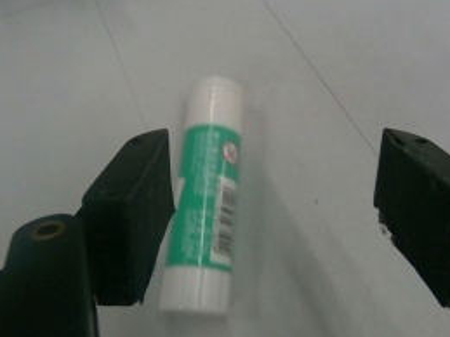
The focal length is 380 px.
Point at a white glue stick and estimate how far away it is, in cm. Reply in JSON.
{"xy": [197, 282], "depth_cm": 12.8}
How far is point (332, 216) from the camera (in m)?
0.16
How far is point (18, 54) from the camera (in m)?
0.22
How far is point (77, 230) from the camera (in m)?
0.06
